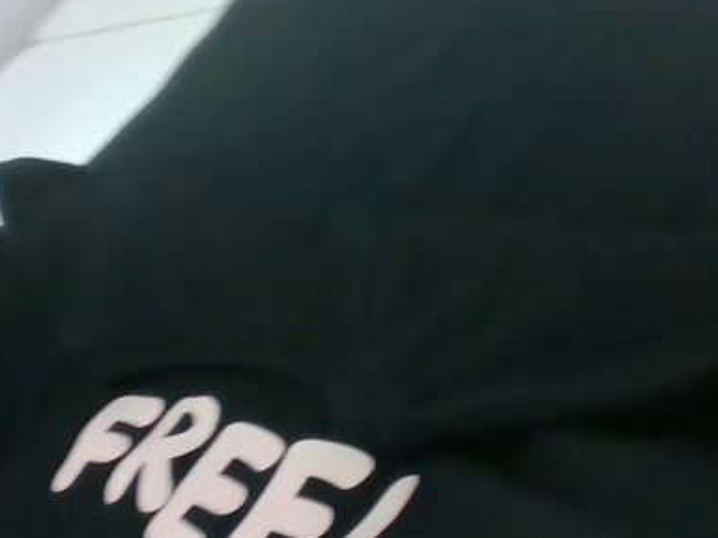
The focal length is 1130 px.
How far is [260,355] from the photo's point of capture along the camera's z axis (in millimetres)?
425

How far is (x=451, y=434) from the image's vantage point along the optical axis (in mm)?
341

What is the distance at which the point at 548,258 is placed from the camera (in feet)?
1.225

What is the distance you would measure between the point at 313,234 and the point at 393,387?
11.0 cm

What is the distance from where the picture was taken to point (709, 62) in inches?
16.07

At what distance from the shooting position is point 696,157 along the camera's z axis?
0.376m

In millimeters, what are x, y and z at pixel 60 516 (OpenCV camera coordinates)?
(-111, 92, 421)

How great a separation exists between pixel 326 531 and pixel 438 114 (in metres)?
0.206

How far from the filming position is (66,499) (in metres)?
0.427

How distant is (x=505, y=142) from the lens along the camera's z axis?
441mm

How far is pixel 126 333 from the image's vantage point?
19.03 inches

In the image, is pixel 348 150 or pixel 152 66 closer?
pixel 348 150

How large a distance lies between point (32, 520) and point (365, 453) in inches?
5.89

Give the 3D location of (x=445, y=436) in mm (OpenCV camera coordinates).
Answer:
(26, 50, 342)

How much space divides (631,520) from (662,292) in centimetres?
7.7

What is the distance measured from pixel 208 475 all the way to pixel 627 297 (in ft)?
0.503

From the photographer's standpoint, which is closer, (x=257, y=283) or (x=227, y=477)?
(x=227, y=477)

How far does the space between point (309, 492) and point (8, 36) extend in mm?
760

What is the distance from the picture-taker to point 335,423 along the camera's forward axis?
37.5cm

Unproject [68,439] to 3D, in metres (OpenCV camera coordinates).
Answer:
(-0.118, 0.069, 0.455)

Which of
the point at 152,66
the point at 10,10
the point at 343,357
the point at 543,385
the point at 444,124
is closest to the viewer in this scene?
the point at 543,385

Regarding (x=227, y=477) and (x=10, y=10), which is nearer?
(x=227, y=477)

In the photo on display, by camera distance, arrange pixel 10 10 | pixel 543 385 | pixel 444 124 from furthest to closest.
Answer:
pixel 10 10 → pixel 444 124 → pixel 543 385
